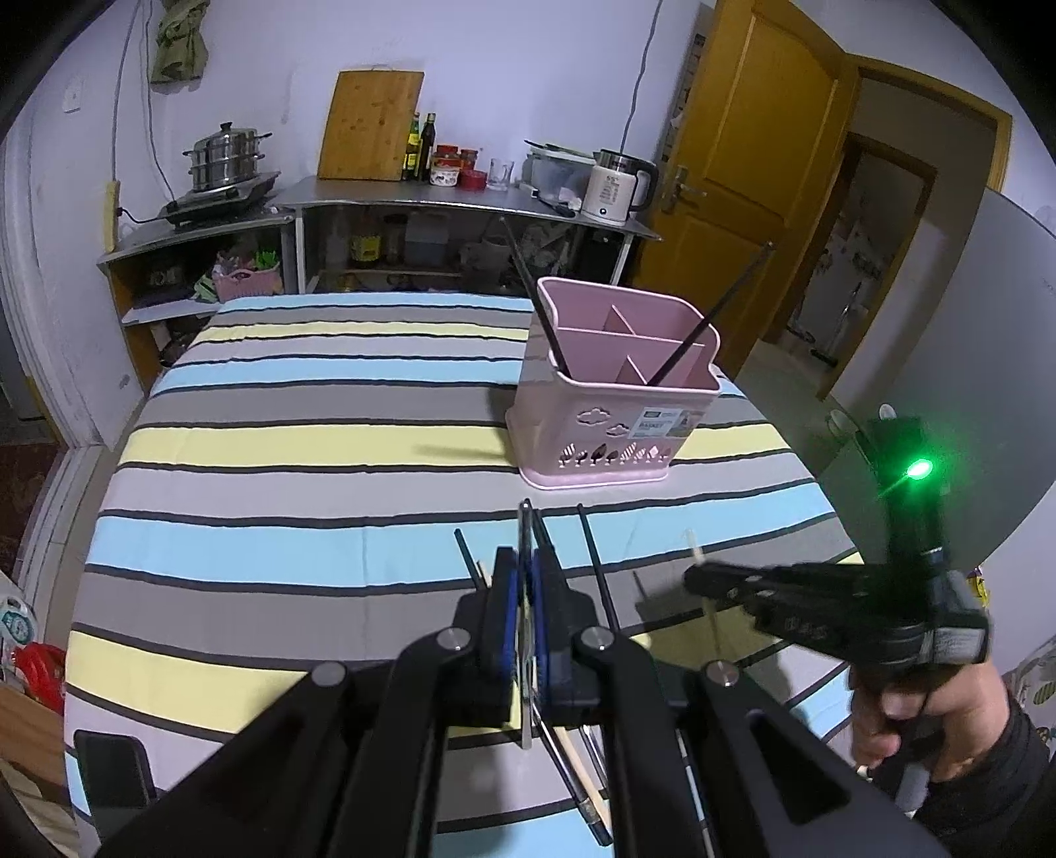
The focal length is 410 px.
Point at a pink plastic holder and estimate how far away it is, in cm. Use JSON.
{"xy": [602, 427], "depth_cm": 29.3}
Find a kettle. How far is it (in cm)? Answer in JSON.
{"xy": [618, 174], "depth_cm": 95.8}
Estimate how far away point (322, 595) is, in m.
0.22
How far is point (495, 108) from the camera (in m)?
1.06
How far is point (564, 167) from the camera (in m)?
1.11
